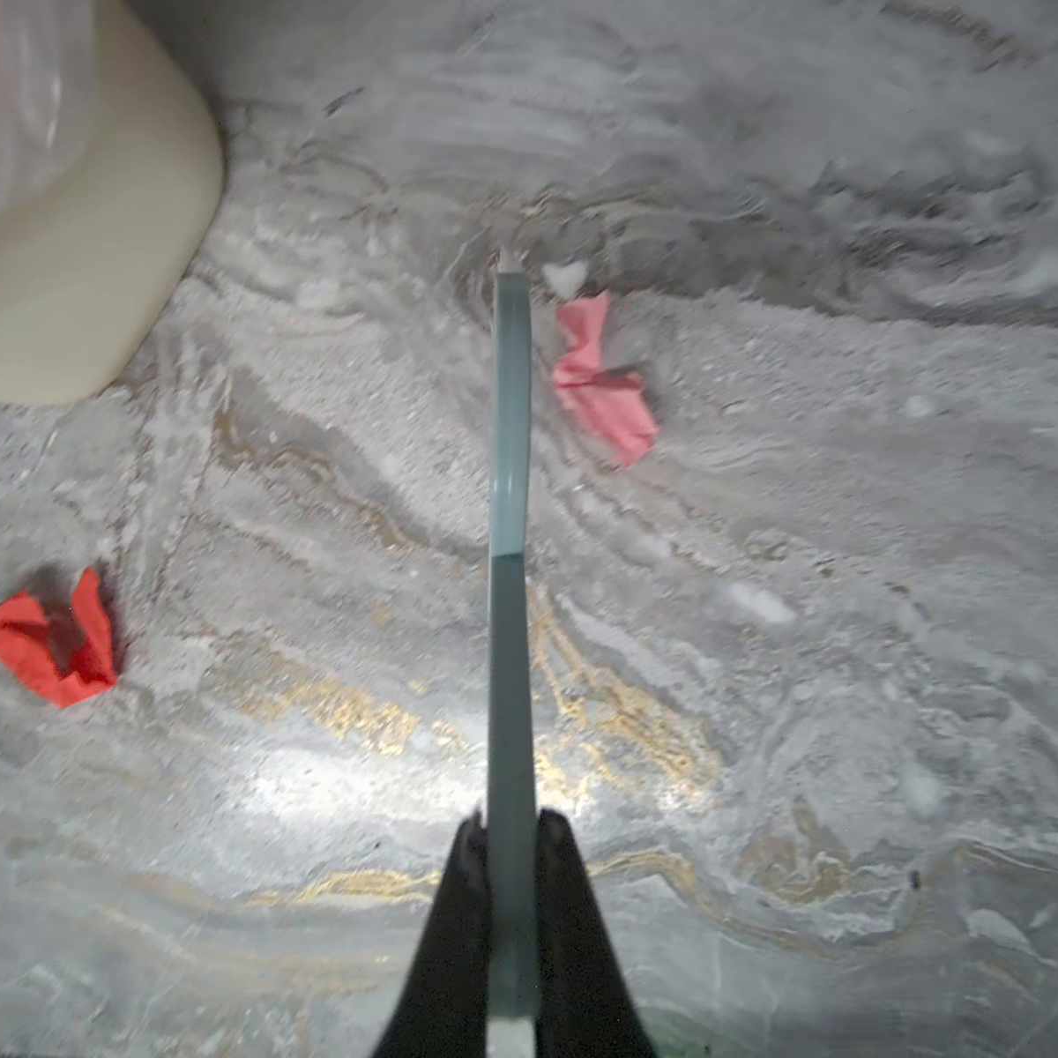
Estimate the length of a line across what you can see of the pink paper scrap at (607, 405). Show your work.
True size ~ 7.9 cm
Endpoints: (567, 301), (630, 465)
Apparent size = sqrt((630 - 567)**2 + (465 - 301)**2) = 176 px
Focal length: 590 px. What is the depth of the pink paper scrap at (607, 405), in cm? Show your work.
Depth = focal length * true size / apparent size = 590 * 7.9 / 176 = 26.5 cm
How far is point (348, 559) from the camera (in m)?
0.315
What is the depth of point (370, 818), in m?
0.318
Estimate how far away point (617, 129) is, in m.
0.293
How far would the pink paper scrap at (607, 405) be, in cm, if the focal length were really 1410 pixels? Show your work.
Depth = focal length * true size / apparent size = 1410 * 7.9 / 176 = 63.3 cm
